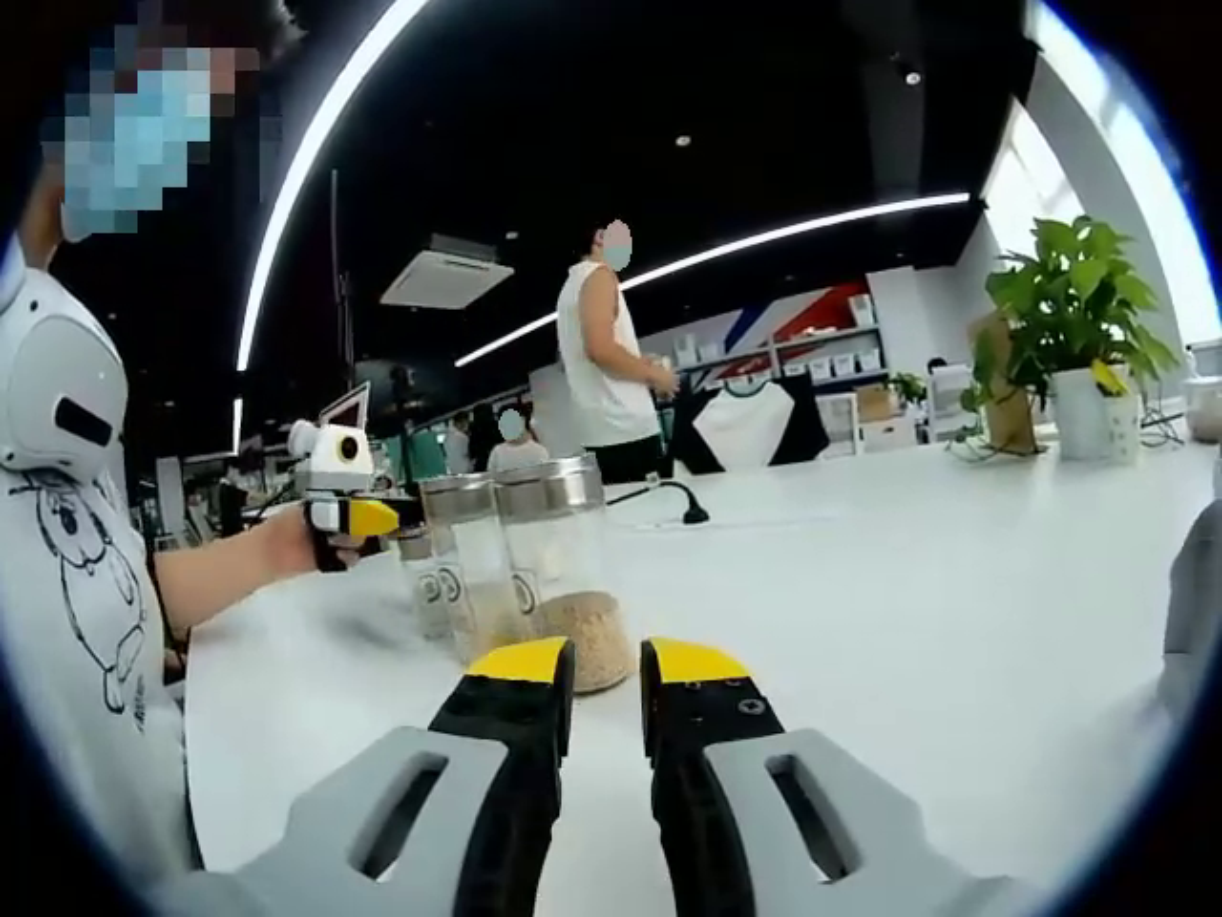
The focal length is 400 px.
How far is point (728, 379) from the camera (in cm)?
520.0
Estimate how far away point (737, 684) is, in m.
0.080
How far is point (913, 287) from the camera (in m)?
3.635
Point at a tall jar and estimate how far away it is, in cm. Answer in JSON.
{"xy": [554, 507], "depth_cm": 18.2}
